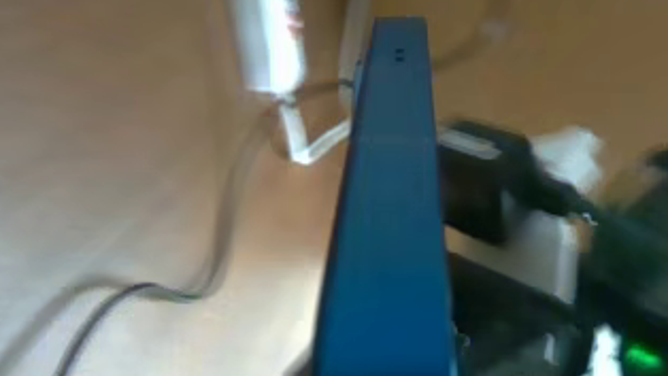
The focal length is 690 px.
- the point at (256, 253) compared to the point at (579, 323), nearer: the point at (579, 323)
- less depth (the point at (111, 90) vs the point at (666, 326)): the point at (666, 326)
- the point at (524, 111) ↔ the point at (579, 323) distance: 67.6 cm
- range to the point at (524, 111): 90.3 cm
